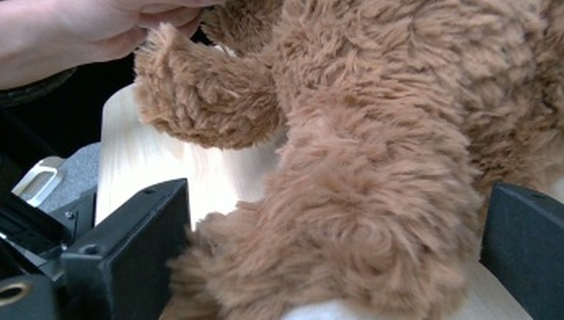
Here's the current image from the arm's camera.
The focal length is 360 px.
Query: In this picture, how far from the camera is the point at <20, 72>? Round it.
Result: Depth: 0.26 m.
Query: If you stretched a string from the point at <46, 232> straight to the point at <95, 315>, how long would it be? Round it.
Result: That's roughly 1.31 m.
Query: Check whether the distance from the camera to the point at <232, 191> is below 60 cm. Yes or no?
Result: yes
